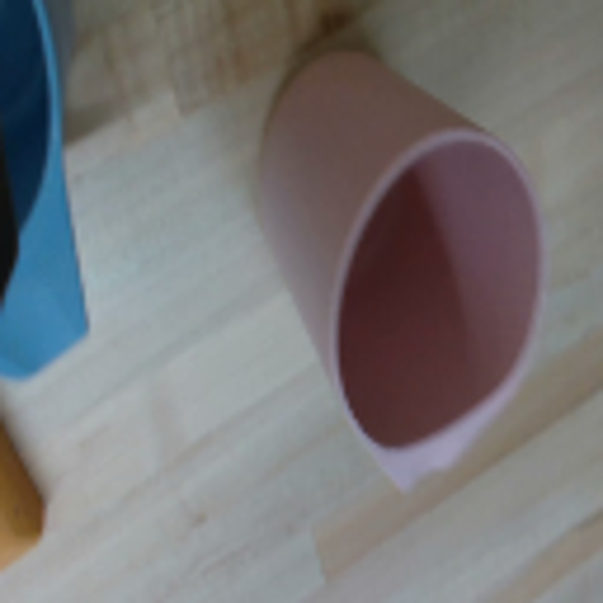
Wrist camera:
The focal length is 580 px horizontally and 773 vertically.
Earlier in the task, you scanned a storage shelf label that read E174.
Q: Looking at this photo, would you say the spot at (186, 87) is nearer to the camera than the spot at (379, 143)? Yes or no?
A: No
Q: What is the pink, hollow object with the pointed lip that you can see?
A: A pink cup
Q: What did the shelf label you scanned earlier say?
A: The shelf label said E174.
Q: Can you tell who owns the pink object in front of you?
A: No, I can't tell who owns it from the photo.
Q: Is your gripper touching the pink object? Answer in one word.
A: No
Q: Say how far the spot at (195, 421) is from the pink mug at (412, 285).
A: About 11.5 centimeters, straight-line.
